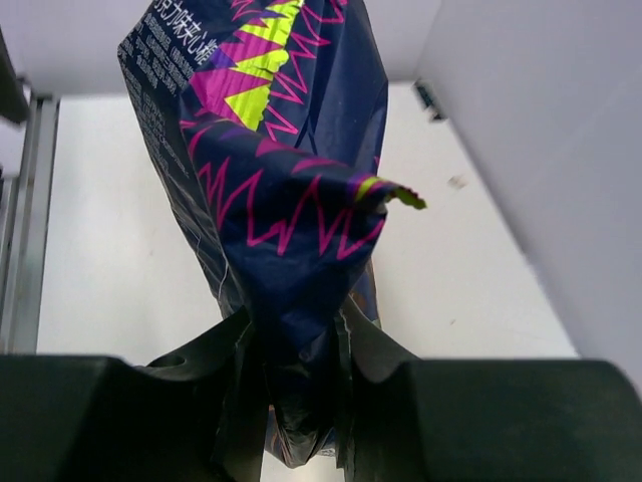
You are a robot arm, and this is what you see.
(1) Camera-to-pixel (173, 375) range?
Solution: Approx. 0.062 m.
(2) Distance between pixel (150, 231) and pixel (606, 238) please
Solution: Approx. 0.624 m.
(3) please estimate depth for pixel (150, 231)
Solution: Approx. 0.562 m.
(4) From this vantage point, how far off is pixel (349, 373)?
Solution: Approx. 0.067 m.
